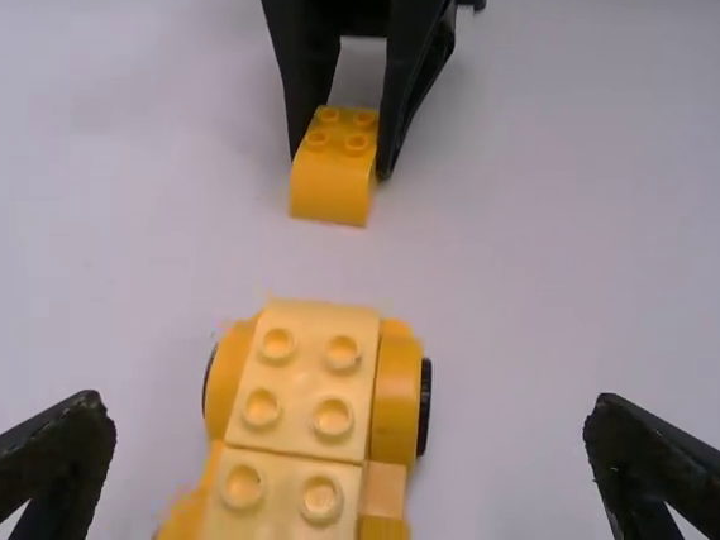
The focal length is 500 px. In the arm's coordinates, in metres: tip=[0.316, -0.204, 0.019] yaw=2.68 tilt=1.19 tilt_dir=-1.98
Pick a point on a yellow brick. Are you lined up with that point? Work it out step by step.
Yellow brick: pixel (266, 496)
Going straight down, the gripper lands at: (355, 449)
Error right in the picture ≈ -0.018 m
Error up in the picture ≈ -0.009 m
Picture right, in the arm's axes = (cos(yaw), sin(yaw)) = (cos(2.68), sin(2.68)) = (-0.895, 0.445)
Picture up, in the arm's axes = (-sin(yaw), cos(yaw)) = (-0.445, -0.895)
Move = error right * picture right + error up * picture up = -0.018 * (-0.895, 0.445) + (-0.009) * (-0.445, -0.895) = (0.020, 0.000) m
New position = tip + move = (0.316, -0.204) + (0.020, 0.000) = (0.336, -0.204) m
Length of the move = sqrt(0.020^2 + 0.000^2) = 0.02000 m
Lined up (within 0.02 m)? 0.02000 >= 0.02, so no
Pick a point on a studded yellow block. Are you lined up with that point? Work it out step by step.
Studded yellow block: pixel (334, 161)
Going straight down, the gripper lands at: (355, 449)
Error right in the picture ≈ -0.007 m
Error up in the picture ≈ 0.116 m
Picture right, in the arm's axes = (cos(yaw), sin(yaw)) = (cos(2.68), sin(2.68)) = (-0.895, 0.445)
Picture up, in the arm's axes = (-sin(yaw), cos(yaw)) = (-0.445, -0.895)
Move = error right * picture right + error up * picture up = -0.007 * (-0.895, 0.445) + 0.116 * (-0.445, -0.895) = (-0.045, -0.107) m
New position = tip + move = (0.316, -0.204) + (-0.045, -0.107) = (0.271, -0.311) m
Length of the move = sqrt((-0.045)^2 + (-0.107)^2) = 0.116 m
Lined up (within 0.02 m)? 0.116 >= 0.02, so no
